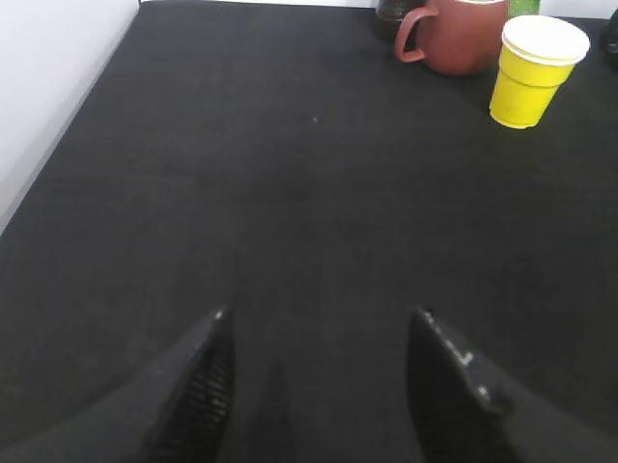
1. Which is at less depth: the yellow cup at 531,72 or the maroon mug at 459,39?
the yellow cup
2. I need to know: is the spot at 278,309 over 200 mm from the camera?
yes
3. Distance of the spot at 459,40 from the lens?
approximately 47.8 cm
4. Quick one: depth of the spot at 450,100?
approximately 49.3 cm
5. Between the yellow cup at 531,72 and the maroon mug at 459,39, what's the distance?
approximately 10.5 cm
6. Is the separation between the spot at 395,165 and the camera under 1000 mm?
yes
